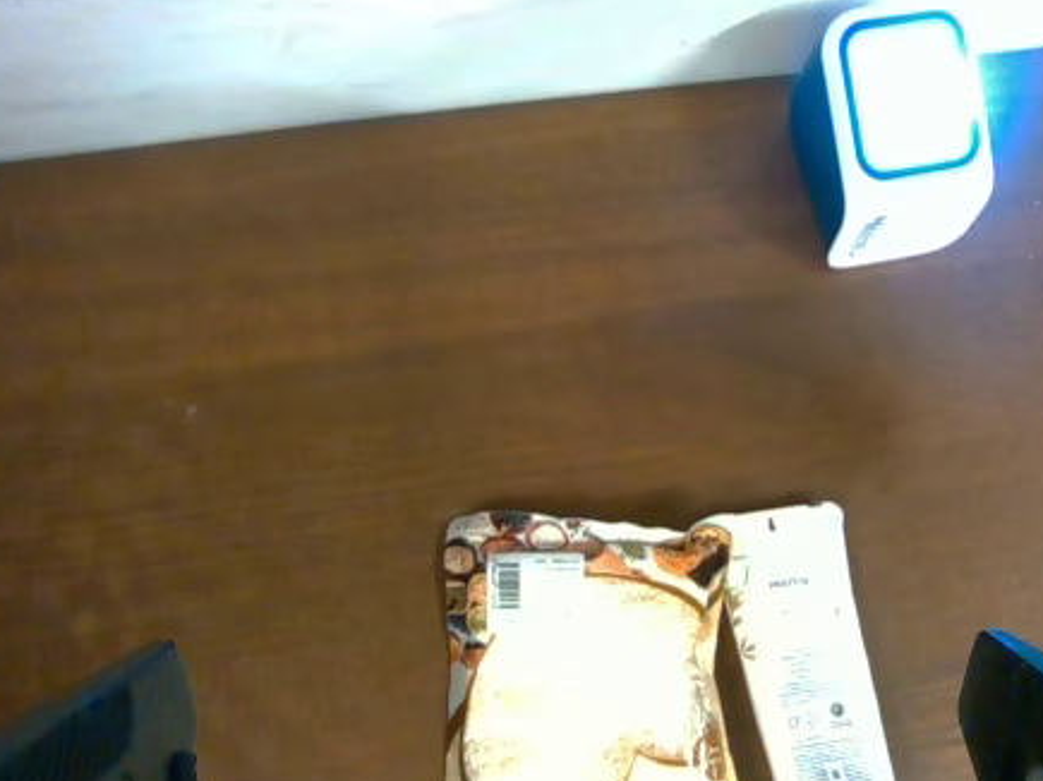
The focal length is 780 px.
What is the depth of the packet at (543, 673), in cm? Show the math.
Real span ≈ 12.8 cm
Edge pixels: (451, 673), (710, 673)
Apparent span = 710 − 451 = 259 px
Depth = focal length × real span ÷ apparent span = 780 × 12.8 ÷ 259 = 38.5 cm
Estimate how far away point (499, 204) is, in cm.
47.2
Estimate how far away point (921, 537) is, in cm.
43.5
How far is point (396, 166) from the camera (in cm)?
47.5
